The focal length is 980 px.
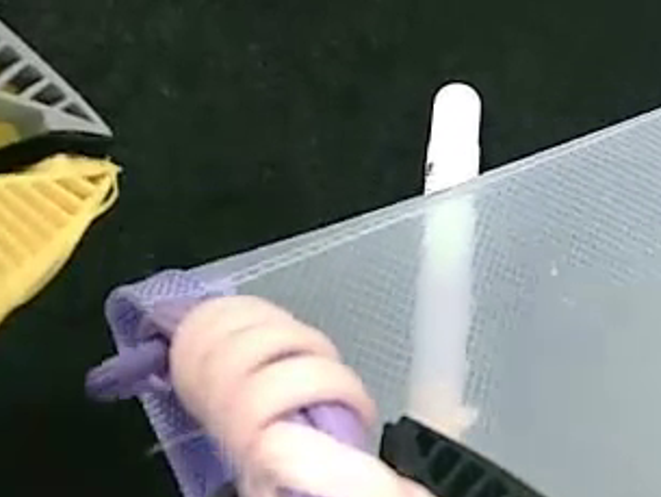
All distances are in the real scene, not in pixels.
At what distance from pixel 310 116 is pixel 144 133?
0.037 meters

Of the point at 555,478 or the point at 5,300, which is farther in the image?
the point at 555,478

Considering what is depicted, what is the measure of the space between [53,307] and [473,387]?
8.9cm

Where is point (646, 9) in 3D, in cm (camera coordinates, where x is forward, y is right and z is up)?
(25.8, 8.4, 6.4)

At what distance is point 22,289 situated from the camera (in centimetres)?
13.7

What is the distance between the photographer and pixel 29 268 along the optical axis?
13.8 cm

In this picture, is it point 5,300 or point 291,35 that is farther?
point 291,35

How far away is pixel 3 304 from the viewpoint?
0.434ft

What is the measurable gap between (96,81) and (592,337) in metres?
0.125

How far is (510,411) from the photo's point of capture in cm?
21.5

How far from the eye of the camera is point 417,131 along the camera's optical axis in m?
0.234

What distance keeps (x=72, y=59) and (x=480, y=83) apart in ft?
0.305

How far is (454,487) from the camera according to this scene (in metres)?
0.113

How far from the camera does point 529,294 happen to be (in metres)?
0.223

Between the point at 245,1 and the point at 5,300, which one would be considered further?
the point at 245,1

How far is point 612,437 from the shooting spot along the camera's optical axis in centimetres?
22.2

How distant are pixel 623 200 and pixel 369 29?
7.4cm

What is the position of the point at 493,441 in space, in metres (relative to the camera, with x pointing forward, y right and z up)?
(0.212, 0.036, -0.043)

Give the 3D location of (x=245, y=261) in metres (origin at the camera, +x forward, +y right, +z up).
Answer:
(0.213, -0.018, -0.003)

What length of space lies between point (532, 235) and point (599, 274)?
0.065 ft

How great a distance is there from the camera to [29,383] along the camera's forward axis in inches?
7.90
